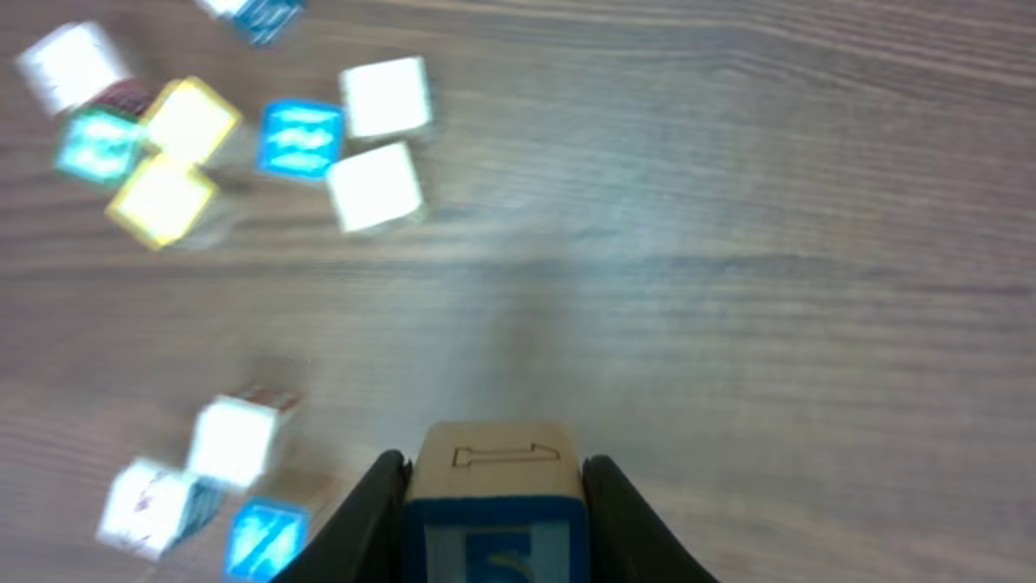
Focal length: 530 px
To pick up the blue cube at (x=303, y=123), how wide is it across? Something like 3.5 centimetres.
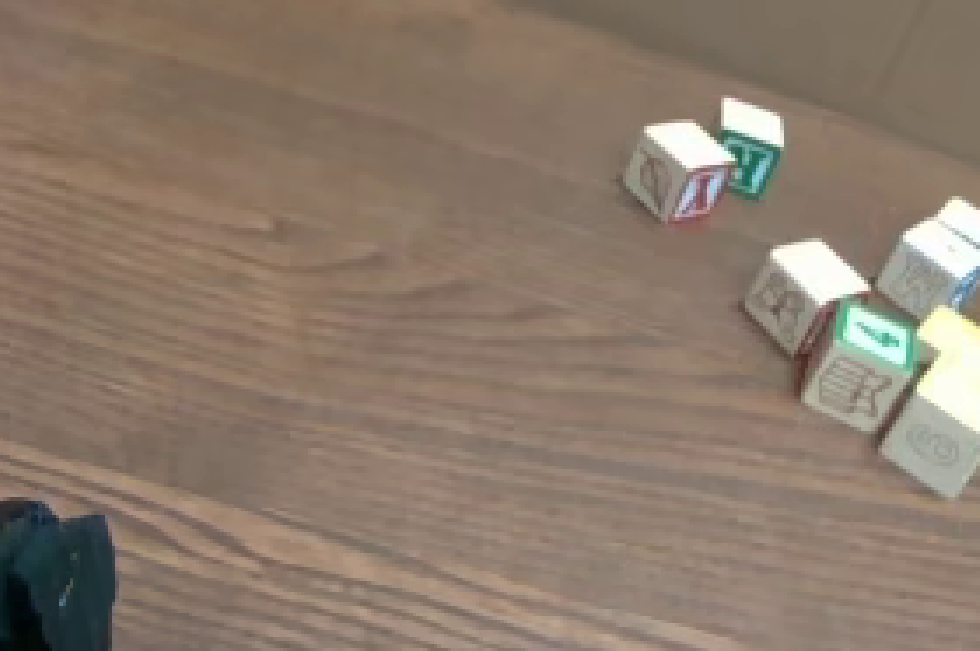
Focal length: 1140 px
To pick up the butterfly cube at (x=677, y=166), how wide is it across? Something like 4.0 centimetres.
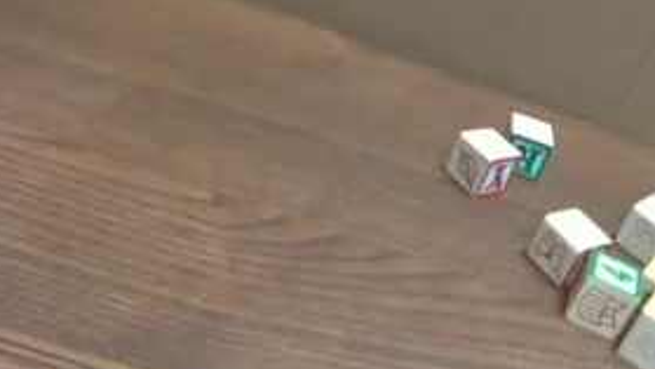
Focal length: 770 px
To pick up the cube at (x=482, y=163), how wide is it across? Something like 4.0 centimetres.
